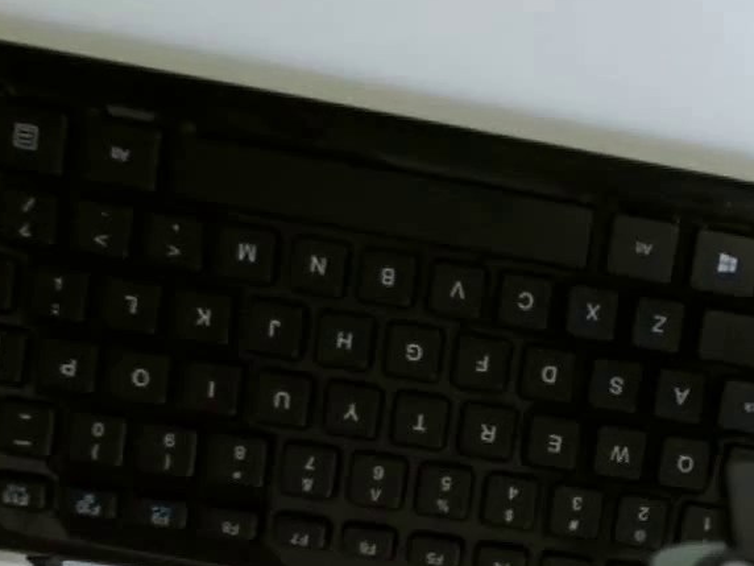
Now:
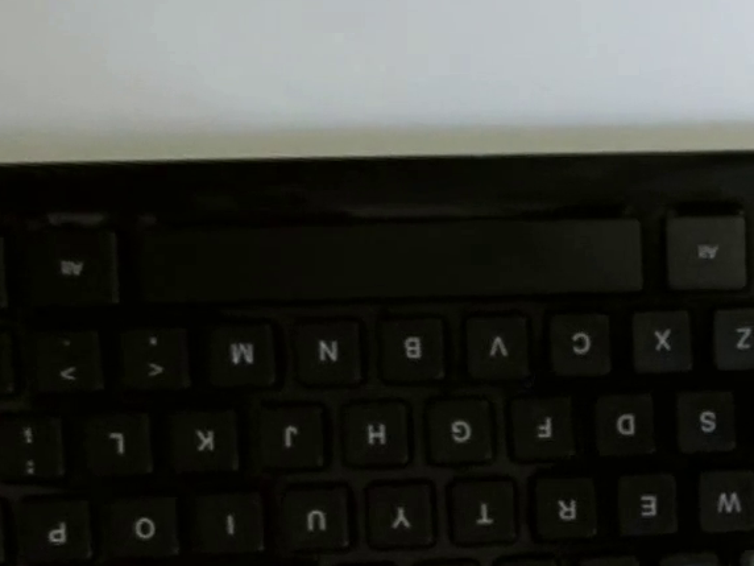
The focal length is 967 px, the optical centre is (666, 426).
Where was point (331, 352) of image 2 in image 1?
[320, 267]
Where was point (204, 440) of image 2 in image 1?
[203, 316]
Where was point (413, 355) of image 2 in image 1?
[387, 282]
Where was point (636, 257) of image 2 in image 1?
[583, 241]
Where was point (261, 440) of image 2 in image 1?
[249, 325]
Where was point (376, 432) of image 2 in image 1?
[344, 338]
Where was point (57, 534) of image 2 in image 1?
[68, 368]
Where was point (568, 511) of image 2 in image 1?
[489, 434]
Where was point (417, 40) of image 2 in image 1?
[441, 20]
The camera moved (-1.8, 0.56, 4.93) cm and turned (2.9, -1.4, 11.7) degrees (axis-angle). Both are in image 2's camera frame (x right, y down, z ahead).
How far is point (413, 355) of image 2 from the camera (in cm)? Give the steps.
Match in image 1: (387, 282)
Lens distortion: small
With the camera's turn undone = (387, 282) rotated by (-2.9, 1.4, -11.7) degrees = (395, 389)
Parallax in y = 389 - 355 = 34 px
Pixels from centre = 389 - 426 = -37 px
Depth = (focal length * move down - pixels from centre * move ahead) / parallax = (967 * 0.56 - (-37) * 4.93) / 34 = (541.52 - (-182.41)) / 34 = 723.93 / 34 = 21.3 cm
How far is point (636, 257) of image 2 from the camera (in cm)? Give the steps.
Match in image 1: (583, 241)
Lens distortion: small
With the camera's turn undone = (583, 241) rotated by (-2.9, 1.4, -11.7) degrees = (577, 309)
Parallax in x = 577 - 636 = -59 px
Pixels from centre = 577 - 666 = -89 px
Depth = (focal length * move right - pixels from centre * move ahead) / parallax = (967 * (-1.8) - (-89) * 4.93) / (-59) = (-1740.6 - (-438.77)) / (-59) = -1301.83 / (-59) = 22.1 cm
